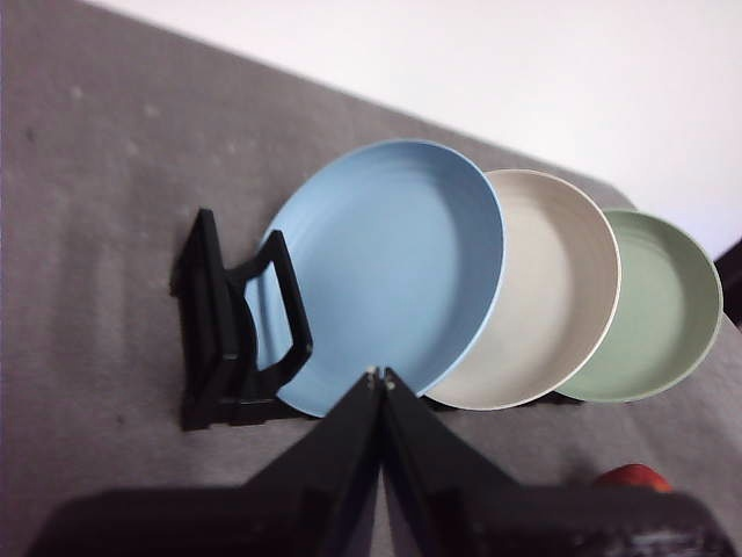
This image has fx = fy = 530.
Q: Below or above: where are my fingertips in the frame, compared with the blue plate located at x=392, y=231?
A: The fingertips appear below the blue plate located at x=392, y=231 in the frame.
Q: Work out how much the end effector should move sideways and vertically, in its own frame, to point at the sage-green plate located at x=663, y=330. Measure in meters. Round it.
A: You'd move 0.27 m right and 0.15 m down.
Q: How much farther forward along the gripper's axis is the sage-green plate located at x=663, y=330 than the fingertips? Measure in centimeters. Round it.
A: I'd say 33 cm.
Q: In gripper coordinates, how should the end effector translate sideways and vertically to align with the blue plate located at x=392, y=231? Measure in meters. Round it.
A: Move 0.01 m right and 0.03 m down.
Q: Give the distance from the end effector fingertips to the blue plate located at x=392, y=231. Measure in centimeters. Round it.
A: roughly 26 cm
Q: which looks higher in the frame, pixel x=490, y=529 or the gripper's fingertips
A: In the frame, the gripper's fingertips appear higher than pixel x=490, y=529.
